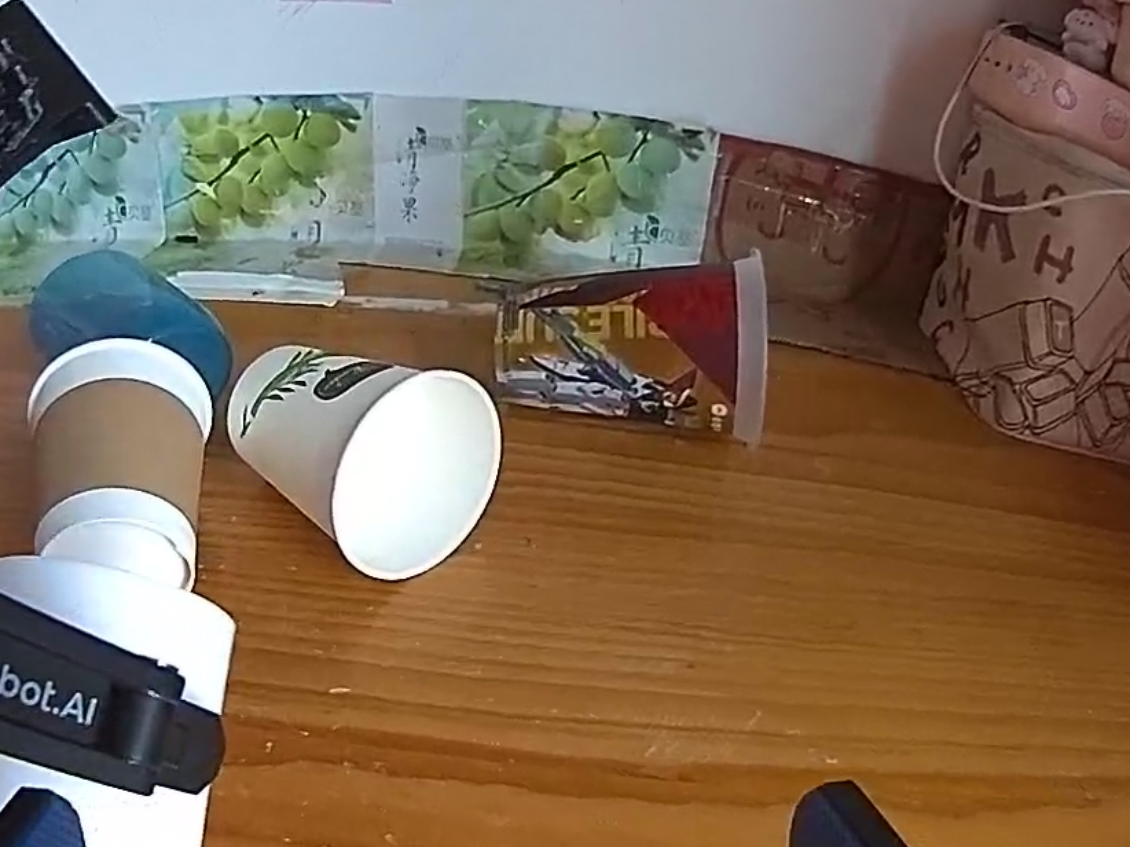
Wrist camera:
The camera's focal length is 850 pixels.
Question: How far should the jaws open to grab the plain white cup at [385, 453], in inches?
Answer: 2.4 in

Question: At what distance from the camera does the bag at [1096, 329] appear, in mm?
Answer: 341 mm

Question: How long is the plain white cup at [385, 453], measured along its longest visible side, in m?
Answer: 0.095 m

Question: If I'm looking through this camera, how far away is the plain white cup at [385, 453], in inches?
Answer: 10.4 in

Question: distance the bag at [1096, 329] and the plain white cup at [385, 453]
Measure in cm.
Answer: 38.4 cm

